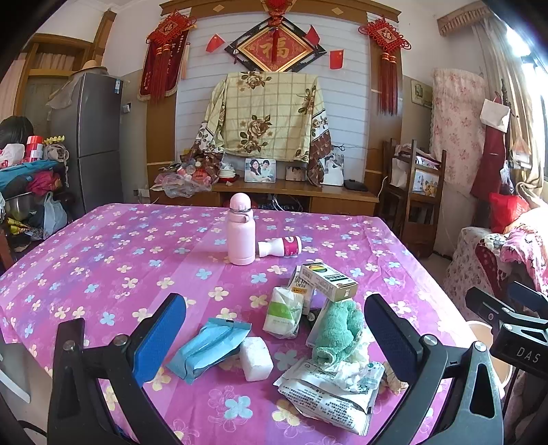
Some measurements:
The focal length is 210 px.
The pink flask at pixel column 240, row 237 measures 6.3 cm across.
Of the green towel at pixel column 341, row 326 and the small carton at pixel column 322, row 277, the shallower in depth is the green towel.
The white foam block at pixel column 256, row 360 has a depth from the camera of 22.4 cm.
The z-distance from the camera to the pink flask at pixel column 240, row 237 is 46.8 cm.
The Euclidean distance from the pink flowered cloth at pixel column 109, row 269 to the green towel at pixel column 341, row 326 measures 54.6 cm.
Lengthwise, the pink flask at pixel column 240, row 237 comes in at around 16.8 cm.
